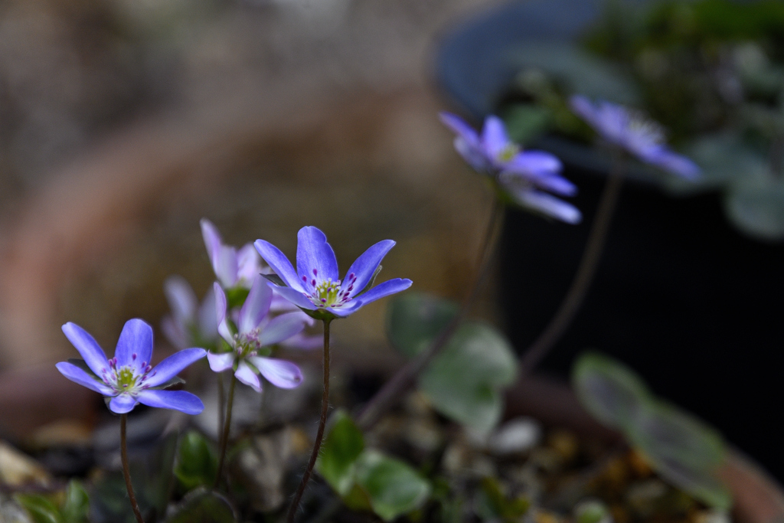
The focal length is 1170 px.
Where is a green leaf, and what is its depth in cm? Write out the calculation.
Position in the image: (471, 377)
Opposite edges: (456, 420), (488, 325)
Size in pixels = √((488 − 456)² + (420 − 325)²) = 100 px
Physical size ≈ 2.0 cm
Depth = focal length × physical size ÷ size in pixels = 1170 × 2.0 ÷ 100 = 23.4 cm
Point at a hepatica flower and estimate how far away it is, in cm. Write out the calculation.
Position in the image: (326, 279)
Opposite edges: (259, 253), (409, 286)
Size in pixels = √((409 − 259)² + (286 − 253)²) = 154 px
Physical size ≈ 2.5 cm
Depth = focal length × physical size ÷ size in pixels = 1170 × 2.5 ÷ 154 = 19.0 cm
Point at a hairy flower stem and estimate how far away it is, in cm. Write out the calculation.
Position in the image: (443, 337)
Opposite edges: (367, 428), (502, 204)
Size in pixels = √((502 − 367)² + (428 − 204)²) = 262 px
Physical size ≈ 5.1 cm
Depth = focal length × physical size ÷ size in pixels = 1170 × 5.1 ÷ 262 = 22.8 cm
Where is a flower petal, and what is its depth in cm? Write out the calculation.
Position in the image: (372, 295)
Opposite edges: (333, 313), (410, 280)
Size in pixels = √((410 − 333)² + (313 − 280)²) = 84 px
Physical size ≈ 1.3 cm
Depth = focal length × physical size ÷ size in pixels = 1170 × 1.3 ÷ 84 = 18.1 cm
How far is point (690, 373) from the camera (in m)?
0.312
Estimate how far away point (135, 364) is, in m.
0.186
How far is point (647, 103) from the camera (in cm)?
35.5
